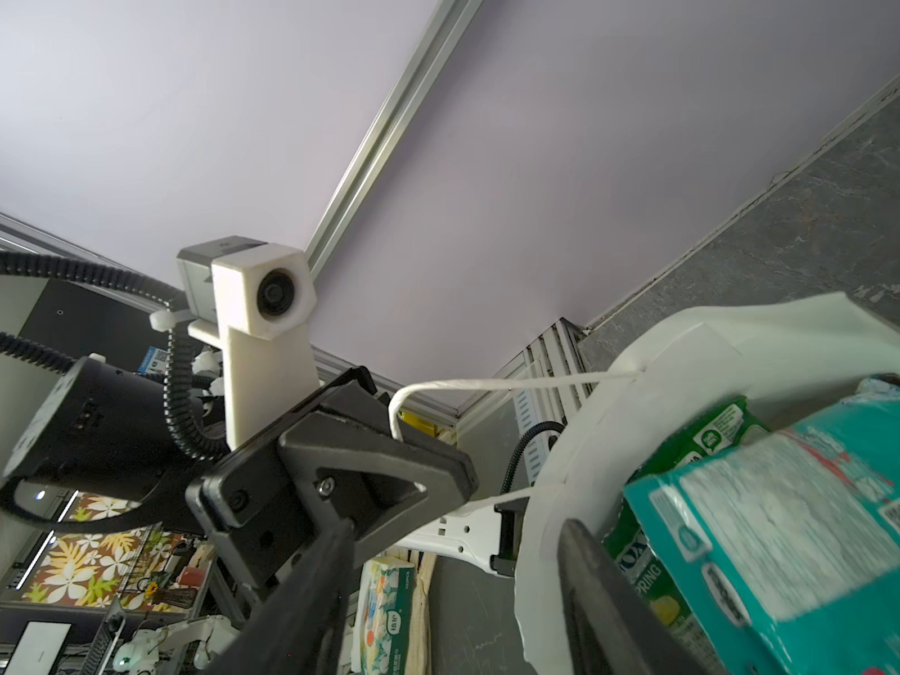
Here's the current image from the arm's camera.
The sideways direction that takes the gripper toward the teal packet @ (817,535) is right.
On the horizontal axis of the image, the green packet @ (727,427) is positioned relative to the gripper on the right.
